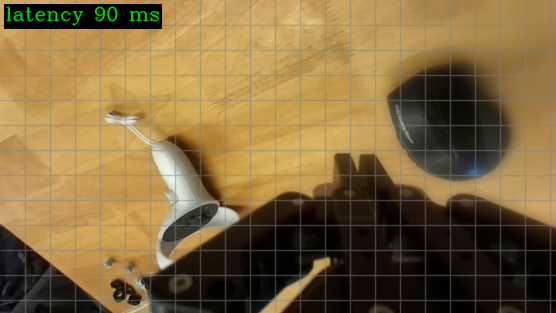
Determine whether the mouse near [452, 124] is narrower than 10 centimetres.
yes
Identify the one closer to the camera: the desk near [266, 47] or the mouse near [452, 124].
the mouse
